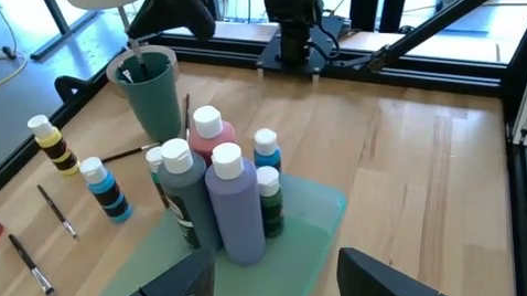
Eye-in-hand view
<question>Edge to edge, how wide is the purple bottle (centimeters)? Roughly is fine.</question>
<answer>5</answer>
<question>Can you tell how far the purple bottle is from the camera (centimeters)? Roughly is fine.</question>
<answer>34</answer>
